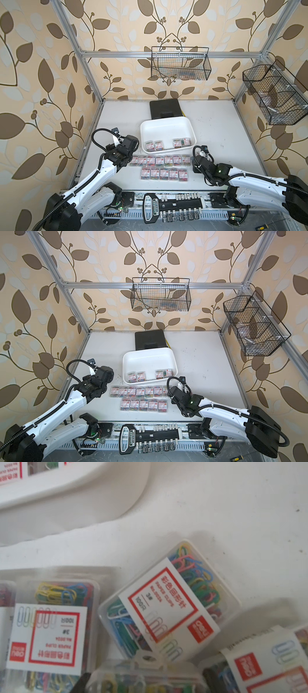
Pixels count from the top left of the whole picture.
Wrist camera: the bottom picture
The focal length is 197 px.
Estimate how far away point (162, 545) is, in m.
0.14
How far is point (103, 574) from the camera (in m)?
0.14
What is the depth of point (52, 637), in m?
0.12
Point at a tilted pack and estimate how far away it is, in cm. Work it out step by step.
Pixel: (168, 600)
Edges: (120, 651), (218, 574)
Size in pixels = √((218 - 120)² + (651 - 574)²) = 125 px
Real size ≈ 6.9 cm
Distance from the camera = focal length · real size / size in pixels = 197 · 6.9 / 125 = 10.9 cm
